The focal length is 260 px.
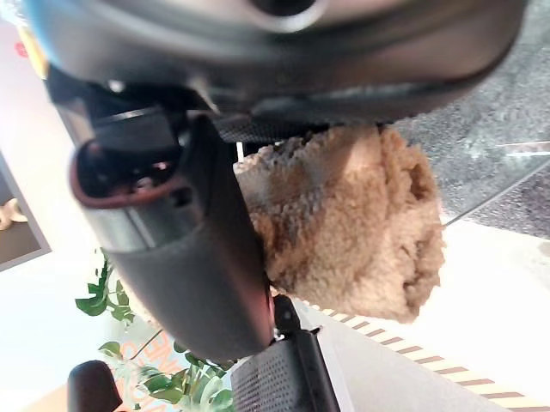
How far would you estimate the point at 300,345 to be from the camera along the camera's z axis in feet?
0.52

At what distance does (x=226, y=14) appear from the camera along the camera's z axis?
3.8cm

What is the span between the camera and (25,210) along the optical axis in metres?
1.15

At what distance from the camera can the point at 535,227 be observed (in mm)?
449

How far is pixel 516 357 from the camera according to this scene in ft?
1.83

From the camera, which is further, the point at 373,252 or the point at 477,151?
the point at 477,151

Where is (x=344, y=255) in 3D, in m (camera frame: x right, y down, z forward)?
(0.021, 0.012, 0.076)

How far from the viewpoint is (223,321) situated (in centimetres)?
8.0

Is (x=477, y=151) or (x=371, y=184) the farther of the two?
(x=477, y=151)

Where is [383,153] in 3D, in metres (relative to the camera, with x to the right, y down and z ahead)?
(0.031, -0.017, 0.074)

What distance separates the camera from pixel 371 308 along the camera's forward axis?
0.249 ft

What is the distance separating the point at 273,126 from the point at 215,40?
2.8cm

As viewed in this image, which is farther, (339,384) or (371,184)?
(339,384)

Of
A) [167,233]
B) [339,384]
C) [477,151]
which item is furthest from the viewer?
[477,151]

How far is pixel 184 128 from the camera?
0.05m

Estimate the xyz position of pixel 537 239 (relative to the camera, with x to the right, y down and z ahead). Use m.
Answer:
(0.467, 0.044, 0.453)

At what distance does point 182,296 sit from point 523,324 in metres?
0.73

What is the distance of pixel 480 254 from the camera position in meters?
0.54

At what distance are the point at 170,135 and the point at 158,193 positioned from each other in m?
0.01

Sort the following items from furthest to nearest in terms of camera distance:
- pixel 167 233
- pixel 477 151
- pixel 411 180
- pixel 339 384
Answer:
1. pixel 477 151
2. pixel 339 384
3. pixel 411 180
4. pixel 167 233

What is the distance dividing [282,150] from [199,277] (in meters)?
0.04

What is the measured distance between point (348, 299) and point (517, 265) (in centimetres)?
61.4

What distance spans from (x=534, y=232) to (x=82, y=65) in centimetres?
64.3
